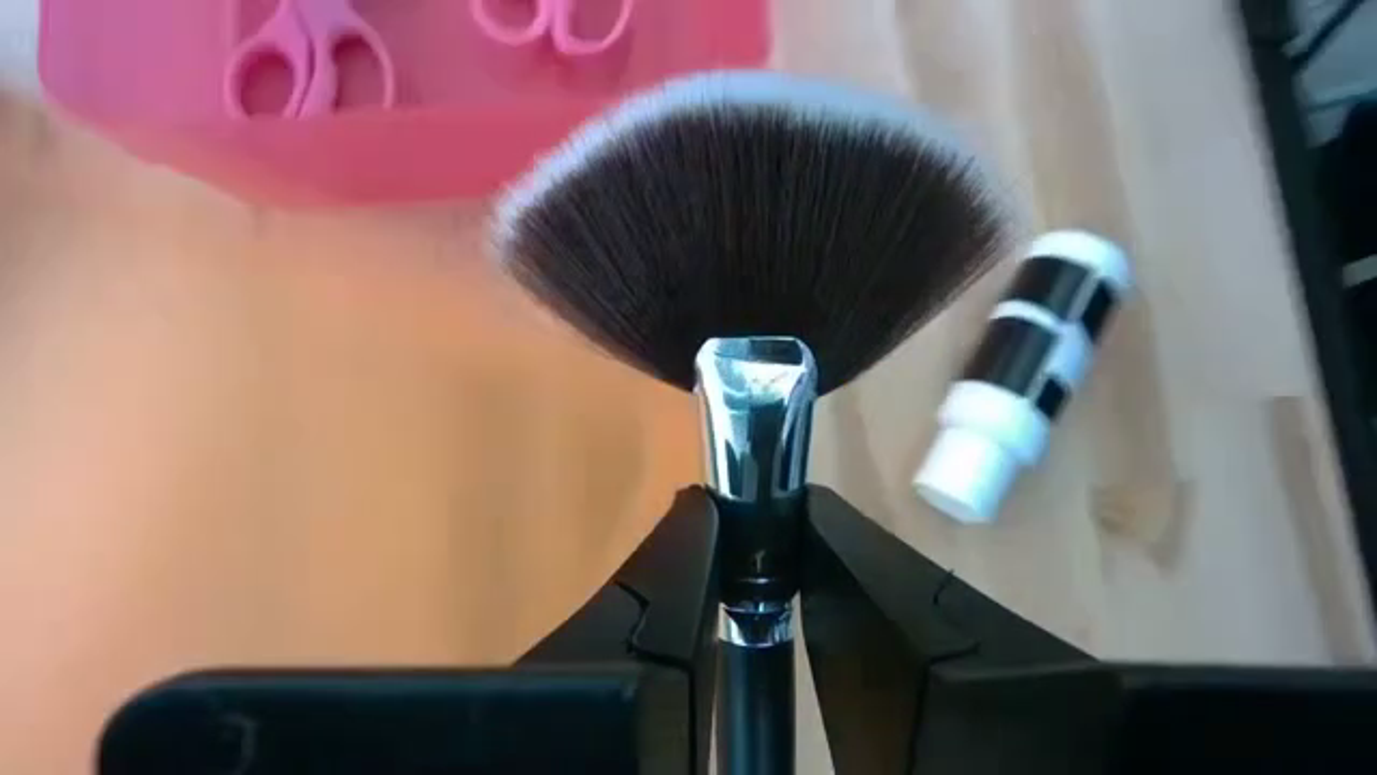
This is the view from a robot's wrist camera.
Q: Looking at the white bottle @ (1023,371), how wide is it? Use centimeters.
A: 3.4 cm.
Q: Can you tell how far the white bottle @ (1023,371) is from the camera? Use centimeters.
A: 21.4 cm.
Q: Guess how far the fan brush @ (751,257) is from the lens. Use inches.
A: 3.7 in.
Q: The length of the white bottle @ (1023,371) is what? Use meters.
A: 0.102 m.
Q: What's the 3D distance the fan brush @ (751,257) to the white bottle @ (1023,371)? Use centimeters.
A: 15.2 cm.
